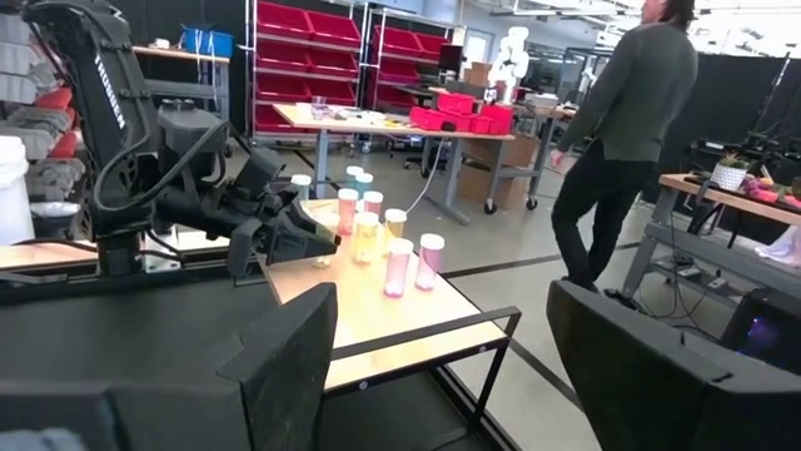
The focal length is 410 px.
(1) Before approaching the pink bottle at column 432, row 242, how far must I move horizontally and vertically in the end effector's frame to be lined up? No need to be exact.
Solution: Move the gripper 2 cm to the right and 12 cm down.
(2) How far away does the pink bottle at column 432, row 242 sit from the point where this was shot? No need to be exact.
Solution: 45 cm or so.
